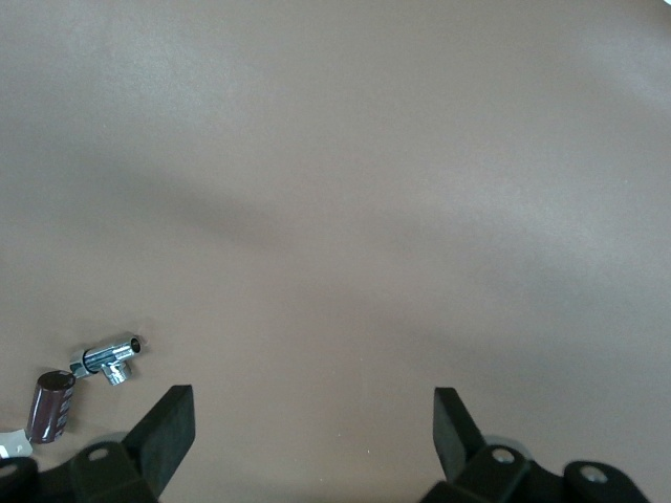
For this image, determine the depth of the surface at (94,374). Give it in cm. Roughly 38.7 cm from the viewpoint.
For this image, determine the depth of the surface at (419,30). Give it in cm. Roughly 31.9 cm from the viewpoint.
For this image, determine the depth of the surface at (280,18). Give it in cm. Roughly 31.6 cm from the viewpoint.
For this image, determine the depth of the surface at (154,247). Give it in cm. Roughly 35.8 cm from the viewpoint.
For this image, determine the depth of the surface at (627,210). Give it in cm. Roughly 35.6 cm from the viewpoint.
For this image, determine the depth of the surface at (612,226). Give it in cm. Roughly 36.0 cm from the viewpoint.
